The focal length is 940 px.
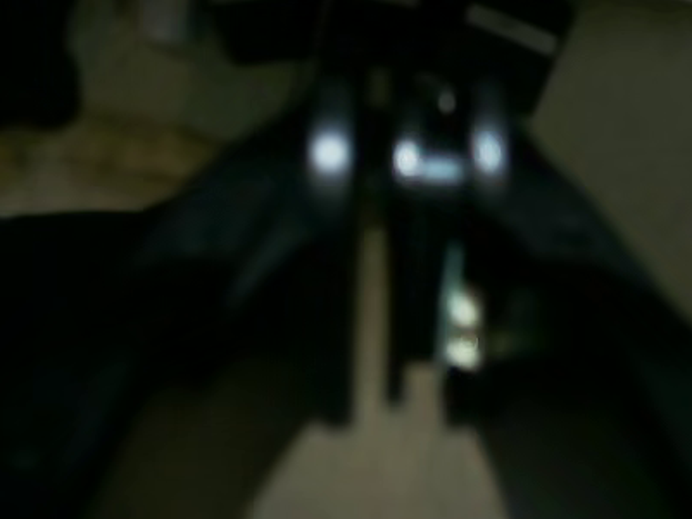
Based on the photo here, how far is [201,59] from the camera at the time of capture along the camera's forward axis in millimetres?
1018

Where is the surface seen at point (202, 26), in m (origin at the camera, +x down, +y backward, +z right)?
(-0.252, -0.997, -0.153)

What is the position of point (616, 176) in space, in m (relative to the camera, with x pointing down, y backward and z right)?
(-0.081, -0.895, 0.263)

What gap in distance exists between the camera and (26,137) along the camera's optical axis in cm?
115.9

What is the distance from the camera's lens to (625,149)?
882 millimetres

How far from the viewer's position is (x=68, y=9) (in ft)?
3.519

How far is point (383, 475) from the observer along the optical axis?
3.783 ft

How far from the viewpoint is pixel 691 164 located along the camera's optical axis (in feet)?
2.832

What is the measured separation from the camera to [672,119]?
855 millimetres

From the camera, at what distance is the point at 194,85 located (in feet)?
3.390

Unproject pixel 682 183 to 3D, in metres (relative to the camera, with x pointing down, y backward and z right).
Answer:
(-0.073, -0.873, 0.319)

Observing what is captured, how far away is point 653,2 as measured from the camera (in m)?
0.821
